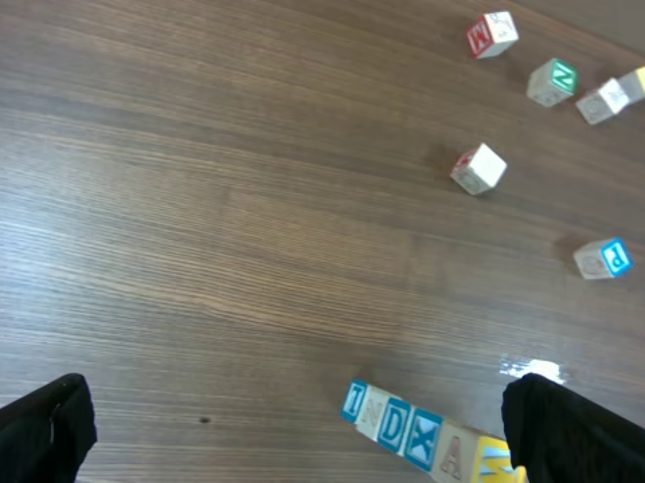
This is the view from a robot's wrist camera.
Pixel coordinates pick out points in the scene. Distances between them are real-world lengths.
Distance between pixel column 532, row 66 and pixel column 622, row 440 please
No need to be exact.
485 millimetres.

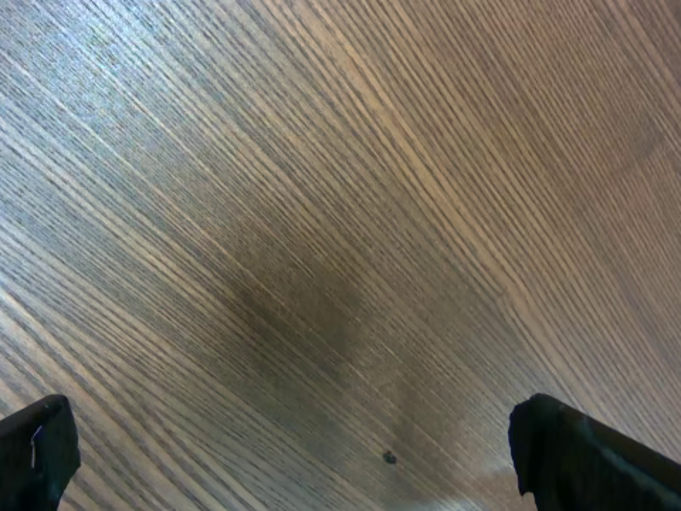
Distance between pixel column 195, row 37 and pixel column 573, row 425 please
No need to be exact.
142 millimetres.

